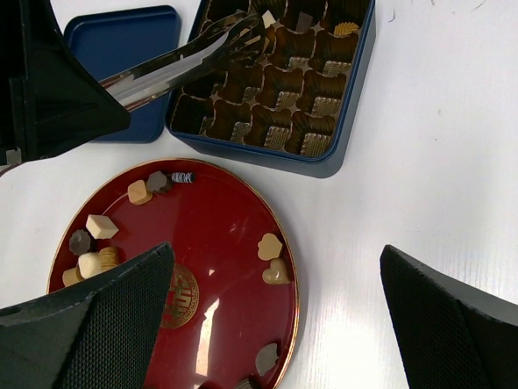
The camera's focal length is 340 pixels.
Would lifting the gold emblem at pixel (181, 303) straight up in the picture leave it on the right side of the image? No.
Were the gold emblem moved across to the gripper's other side, would it appear left of the gripper in the image? No.
